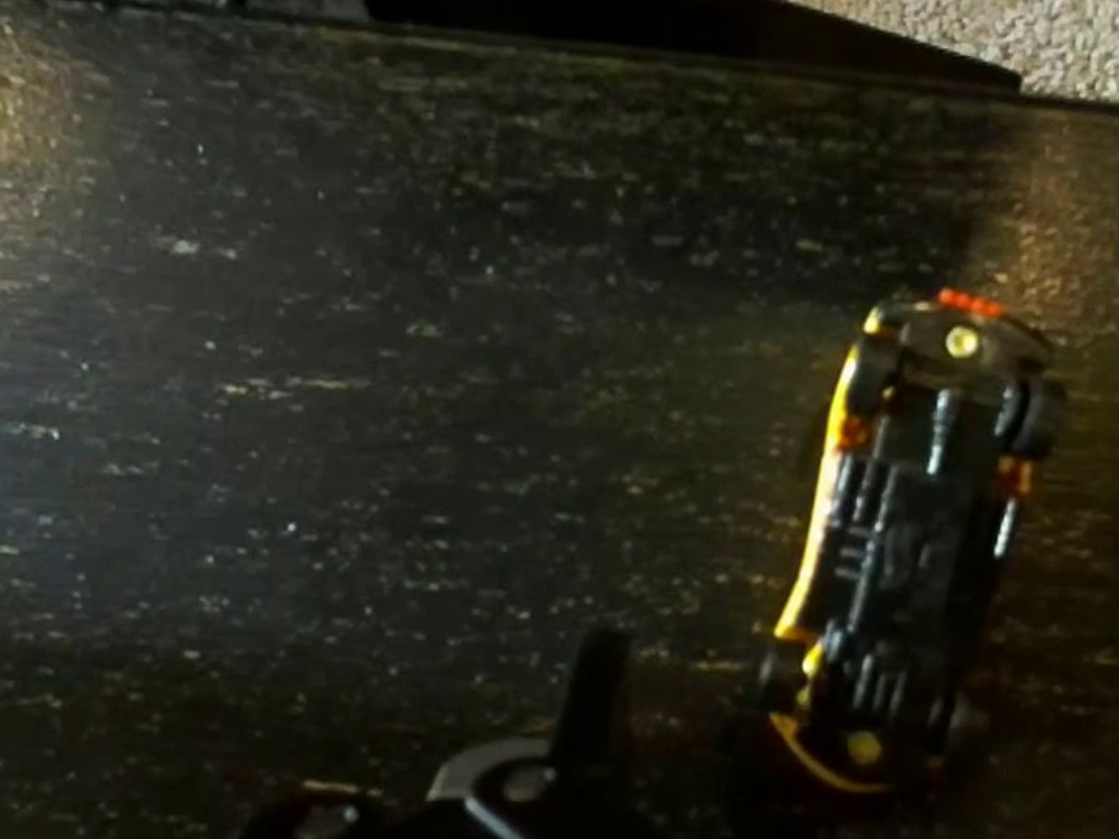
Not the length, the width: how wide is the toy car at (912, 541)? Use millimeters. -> 28 mm
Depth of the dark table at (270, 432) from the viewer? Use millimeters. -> 177 mm
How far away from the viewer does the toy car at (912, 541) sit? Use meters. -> 0.161 m
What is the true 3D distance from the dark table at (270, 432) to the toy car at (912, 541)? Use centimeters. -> 9.9 cm
